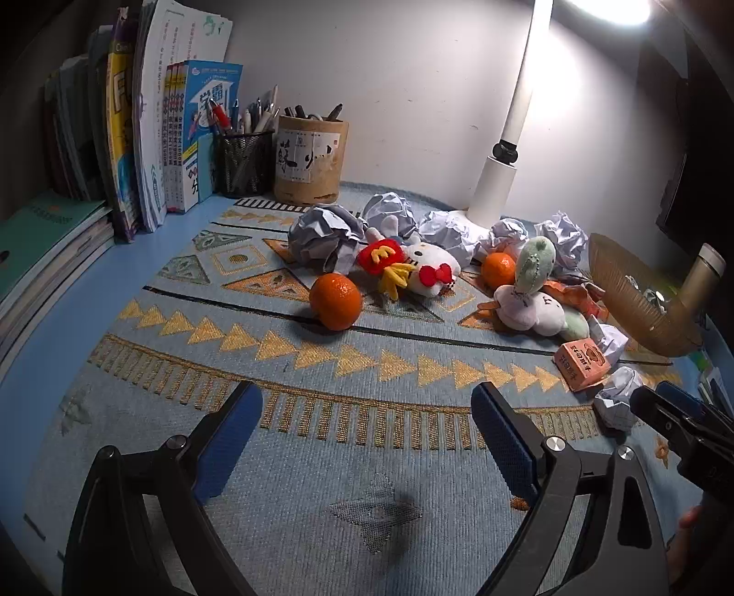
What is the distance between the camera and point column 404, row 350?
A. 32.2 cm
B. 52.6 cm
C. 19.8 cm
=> C.
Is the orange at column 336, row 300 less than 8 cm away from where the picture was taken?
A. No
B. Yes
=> A.
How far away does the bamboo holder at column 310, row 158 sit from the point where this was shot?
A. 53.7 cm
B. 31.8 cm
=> B.
